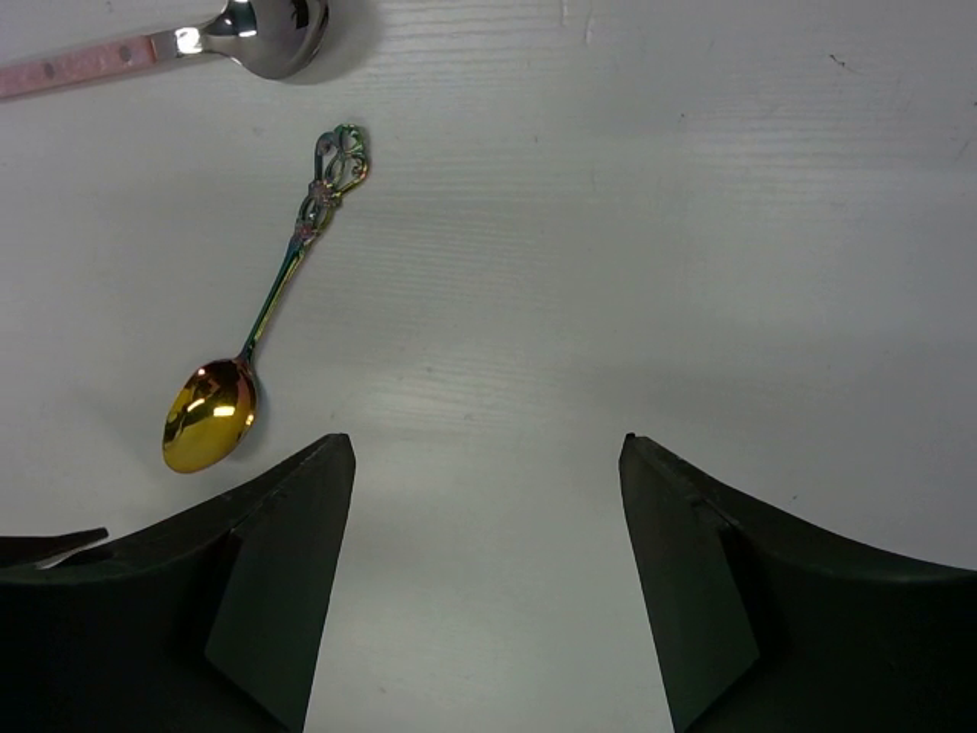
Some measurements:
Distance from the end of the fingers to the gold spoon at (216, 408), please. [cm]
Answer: My estimate: 21.0 centimeters.
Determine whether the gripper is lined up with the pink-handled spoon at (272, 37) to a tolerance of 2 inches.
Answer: No.
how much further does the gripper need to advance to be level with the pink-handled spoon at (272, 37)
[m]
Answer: 0.160 meters more.
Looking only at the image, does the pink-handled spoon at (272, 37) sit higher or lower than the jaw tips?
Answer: The pink-handled spoon at (272, 37) is higher in the image.
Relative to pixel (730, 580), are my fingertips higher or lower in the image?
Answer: In the image, the fingertips appear higher than pixel (730, 580).
